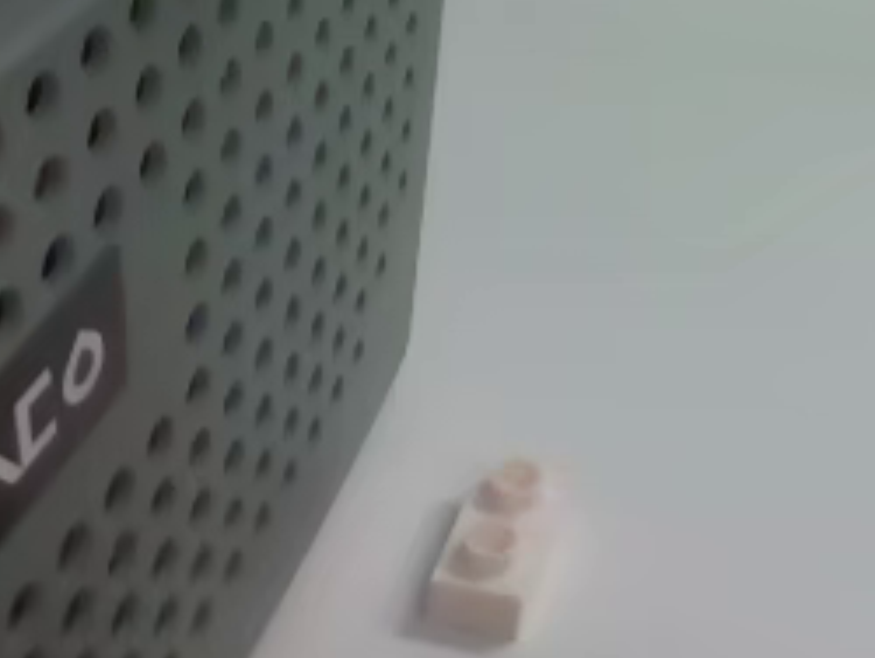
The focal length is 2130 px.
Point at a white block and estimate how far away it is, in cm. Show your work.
Pixel: (491, 575)
Opposite edges: (466, 636), (534, 467)
Apparent size = sqrt((534 - 466)^2 + (636 - 467)^2) = 182 px
Actual size ≈ 3.1 cm
Distance = focal length * actual size / apparent size = 2130 * 3.1 / 182 = 36.3 cm
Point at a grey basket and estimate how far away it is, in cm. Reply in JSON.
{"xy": [8, 337], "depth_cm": 21.9}
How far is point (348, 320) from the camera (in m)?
0.332
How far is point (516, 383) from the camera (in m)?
0.401
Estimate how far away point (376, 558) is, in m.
0.359
